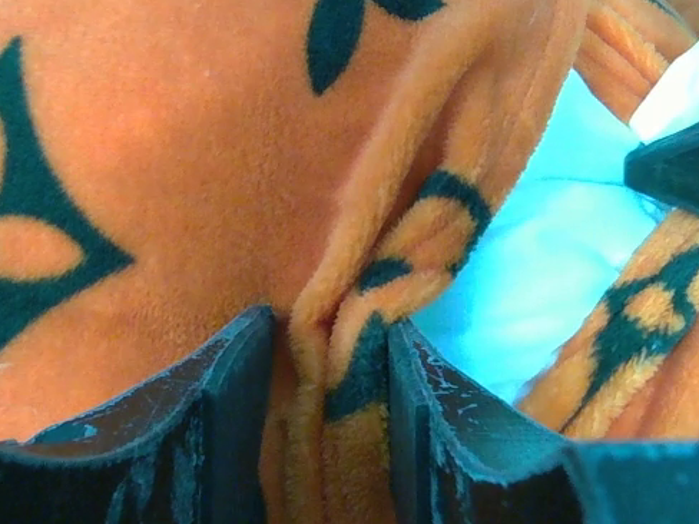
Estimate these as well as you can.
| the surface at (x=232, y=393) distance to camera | 0.11 meters |
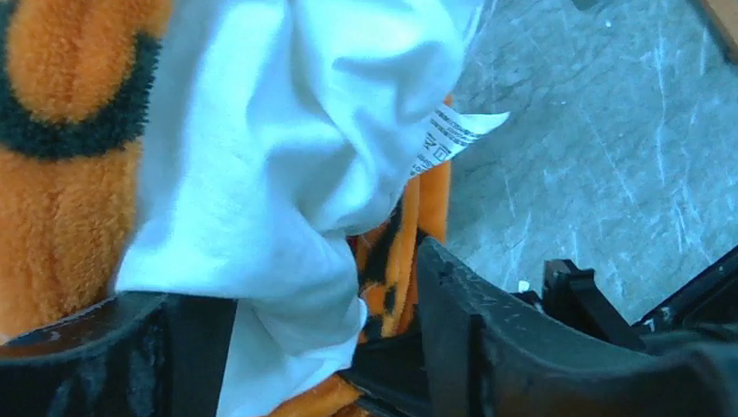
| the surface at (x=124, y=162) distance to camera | 0.10 meters |
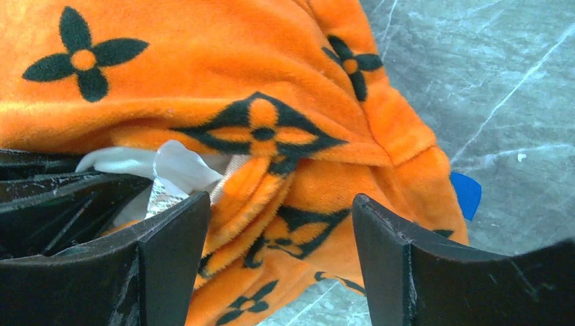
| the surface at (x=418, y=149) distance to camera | 0.18 meters |
